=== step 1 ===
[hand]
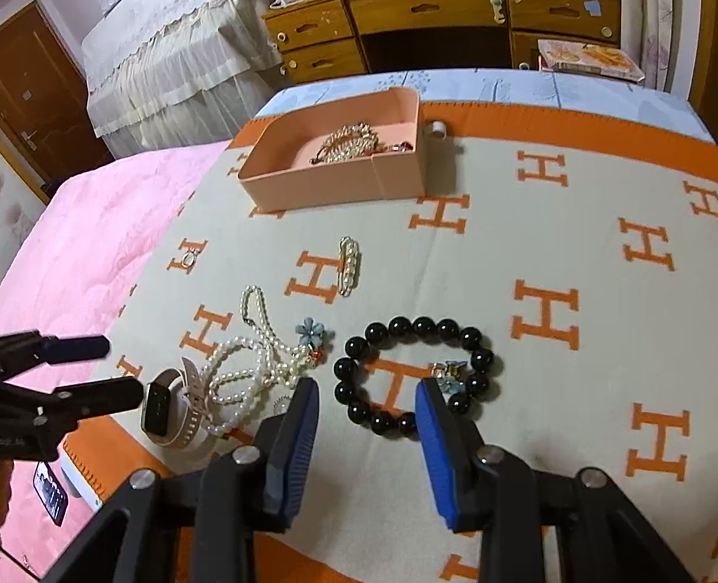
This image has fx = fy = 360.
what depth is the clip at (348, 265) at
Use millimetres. 274 millimeters
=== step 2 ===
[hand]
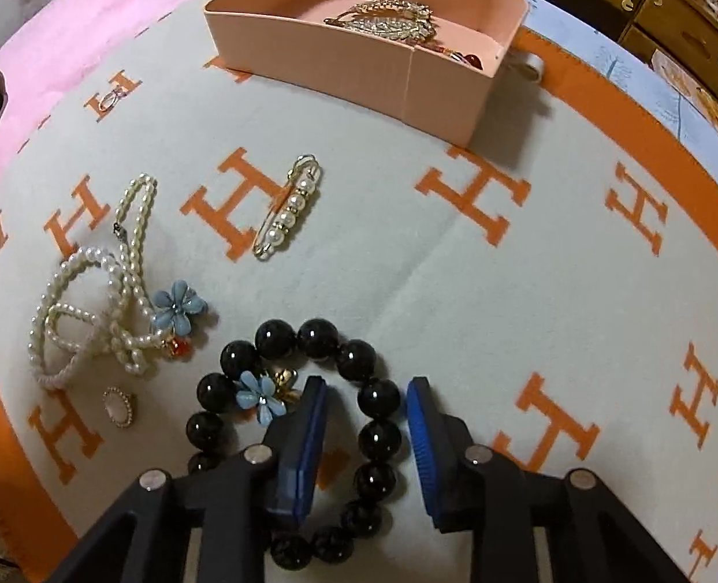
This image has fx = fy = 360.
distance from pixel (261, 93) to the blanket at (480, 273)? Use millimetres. 156 millimeters
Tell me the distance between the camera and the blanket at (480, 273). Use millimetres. 143 millimeters
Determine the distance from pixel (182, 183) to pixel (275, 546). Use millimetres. 168 millimeters
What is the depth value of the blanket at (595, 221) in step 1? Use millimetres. 229 millimeters
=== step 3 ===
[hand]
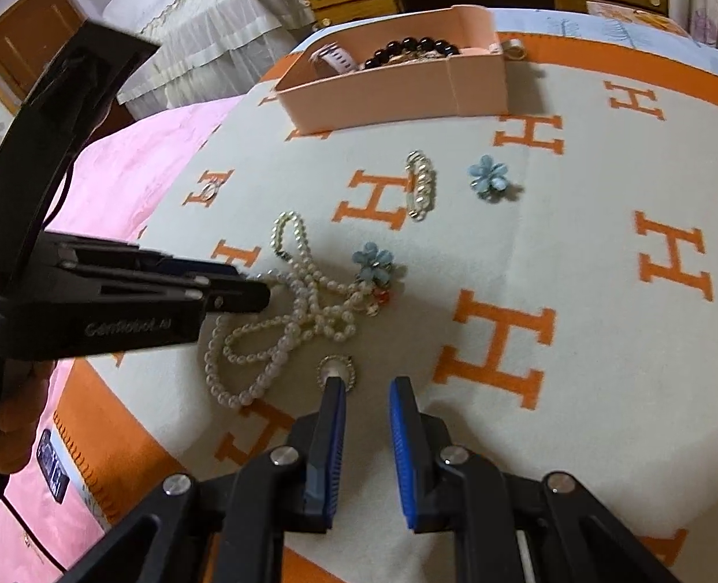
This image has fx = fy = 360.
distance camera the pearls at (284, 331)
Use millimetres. 176 millimeters
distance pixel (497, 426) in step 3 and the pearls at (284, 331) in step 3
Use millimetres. 111 millimeters
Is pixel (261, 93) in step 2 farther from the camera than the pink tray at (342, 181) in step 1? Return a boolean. false
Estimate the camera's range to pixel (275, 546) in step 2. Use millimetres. 99 millimeters
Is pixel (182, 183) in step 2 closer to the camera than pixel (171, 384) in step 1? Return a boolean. true
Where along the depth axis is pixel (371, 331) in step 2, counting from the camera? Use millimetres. 136 millimeters
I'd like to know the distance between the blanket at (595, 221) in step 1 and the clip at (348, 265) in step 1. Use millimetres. 202 millimeters
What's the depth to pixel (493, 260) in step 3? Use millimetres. 161 millimeters
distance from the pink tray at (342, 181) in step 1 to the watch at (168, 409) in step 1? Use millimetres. 244 millimeters
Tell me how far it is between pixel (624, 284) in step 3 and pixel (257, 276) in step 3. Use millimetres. 200 millimeters
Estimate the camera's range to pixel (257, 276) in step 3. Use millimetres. 208 millimeters
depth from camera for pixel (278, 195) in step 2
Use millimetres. 154 millimeters
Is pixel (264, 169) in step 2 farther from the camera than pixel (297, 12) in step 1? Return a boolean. false
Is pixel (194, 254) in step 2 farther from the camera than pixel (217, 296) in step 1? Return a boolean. false
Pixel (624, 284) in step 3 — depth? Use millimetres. 130 millimeters
